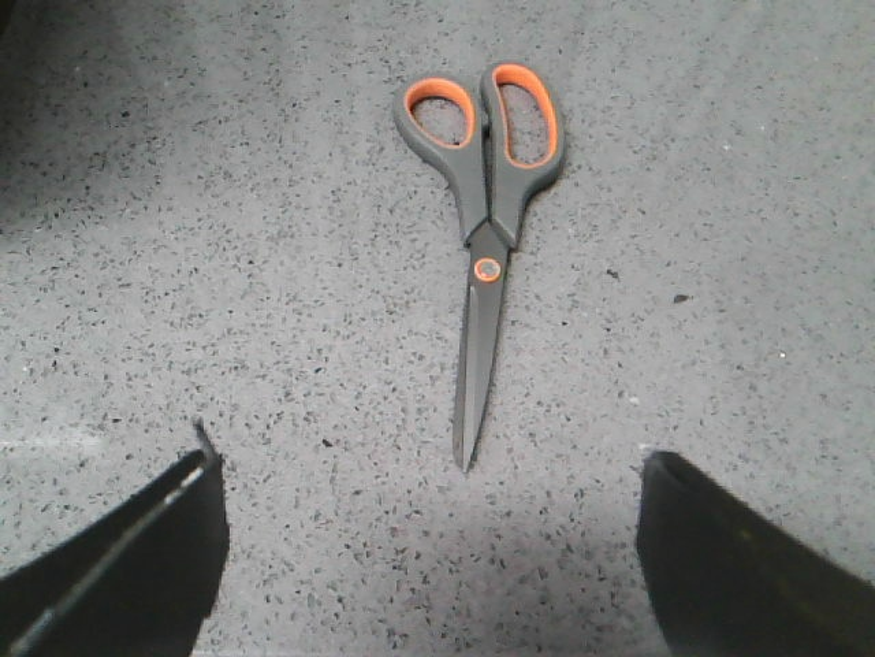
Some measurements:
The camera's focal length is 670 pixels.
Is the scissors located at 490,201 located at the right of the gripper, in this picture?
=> Yes.
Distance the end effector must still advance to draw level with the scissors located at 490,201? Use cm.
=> 18.9 centimetres.
